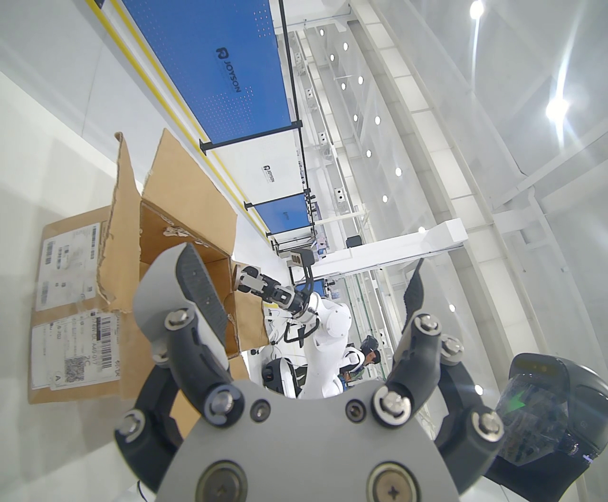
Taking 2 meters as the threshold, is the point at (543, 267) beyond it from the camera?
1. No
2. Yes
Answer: 2
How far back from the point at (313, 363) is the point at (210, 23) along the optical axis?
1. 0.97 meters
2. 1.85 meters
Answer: 1
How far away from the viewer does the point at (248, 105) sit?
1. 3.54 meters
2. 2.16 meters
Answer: 2
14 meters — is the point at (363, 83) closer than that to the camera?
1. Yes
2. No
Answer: 1
